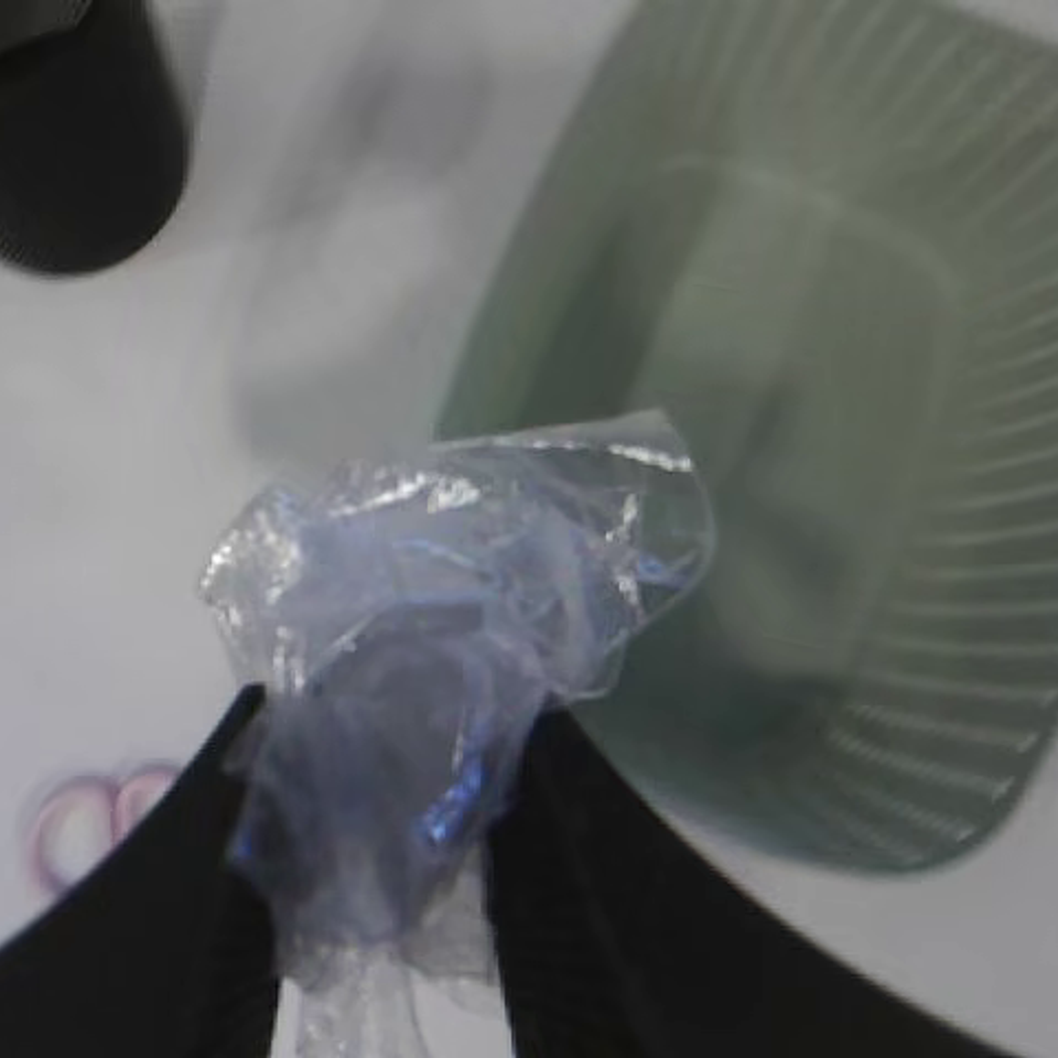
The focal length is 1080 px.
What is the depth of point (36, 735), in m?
0.321
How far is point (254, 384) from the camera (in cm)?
33.8
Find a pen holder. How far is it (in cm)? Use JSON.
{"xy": [51, 133], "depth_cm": 28.9}
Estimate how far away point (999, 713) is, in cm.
24.8
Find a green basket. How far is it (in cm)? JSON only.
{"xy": [834, 508], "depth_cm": 32.6}
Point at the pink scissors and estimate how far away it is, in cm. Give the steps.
Position in the image: (95, 823)
Edge pixels: (31, 866), (143, 763)
Size in pixels = √((143 − 31)² + (866 − 763)²) = 152 px
True size ≈ 4.2 cm
Depth = focal length × true size ÷ size in pixels = 1080 × 4.2 ÷ 152 = 29.8 cm
